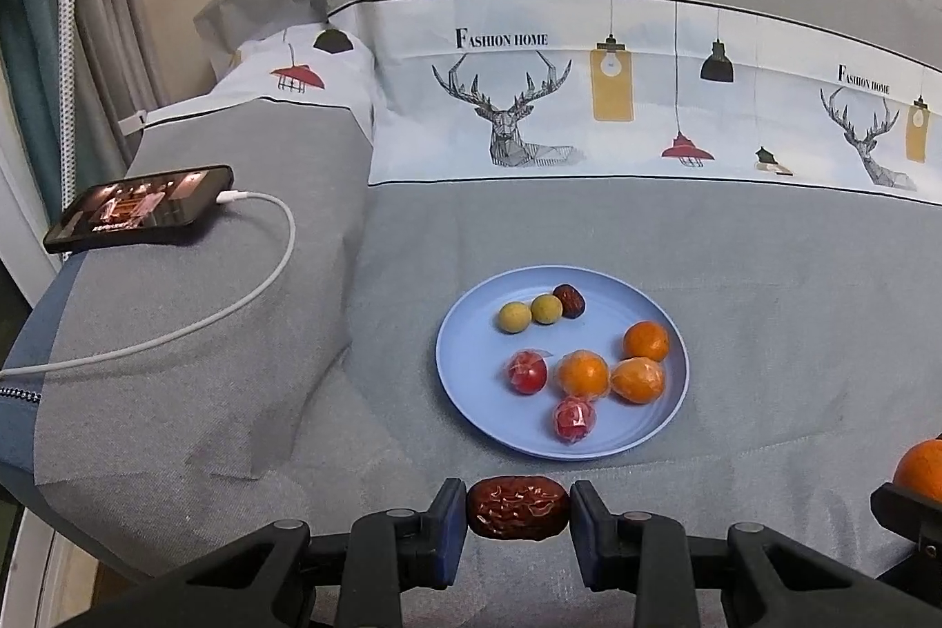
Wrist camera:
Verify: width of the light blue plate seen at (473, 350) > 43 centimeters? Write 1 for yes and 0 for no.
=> 0
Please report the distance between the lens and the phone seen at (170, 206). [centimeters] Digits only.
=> 27.6
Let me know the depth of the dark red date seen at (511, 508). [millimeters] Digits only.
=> 137
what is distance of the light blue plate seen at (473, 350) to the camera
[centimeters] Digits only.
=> 41.4
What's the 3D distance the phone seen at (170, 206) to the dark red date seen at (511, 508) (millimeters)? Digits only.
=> 311
